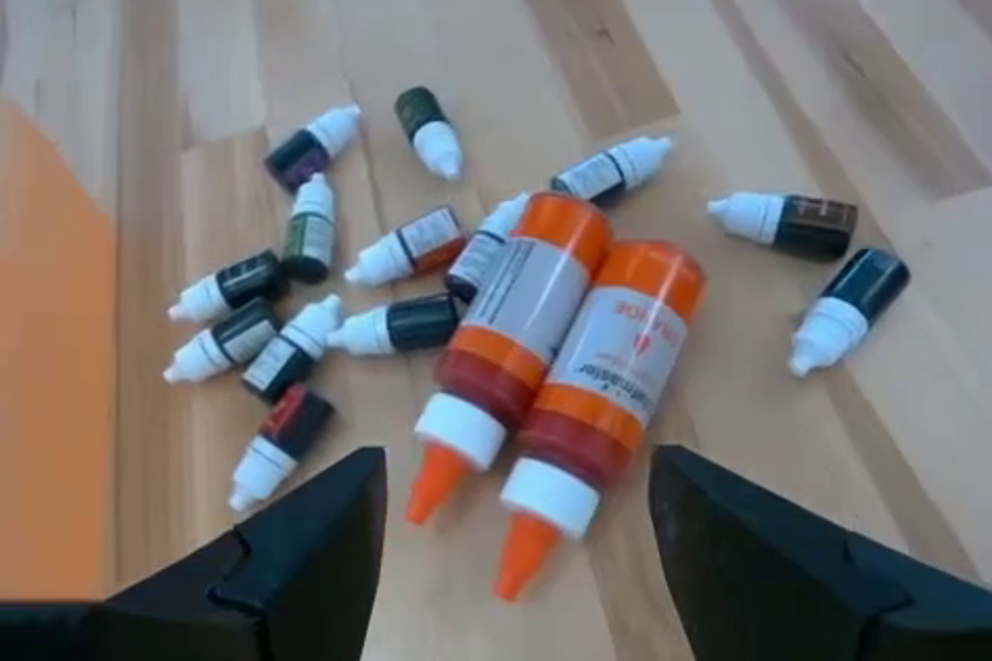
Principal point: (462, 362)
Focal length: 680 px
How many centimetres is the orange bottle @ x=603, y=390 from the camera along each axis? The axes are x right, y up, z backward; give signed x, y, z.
4.2, -0.8, -19.9

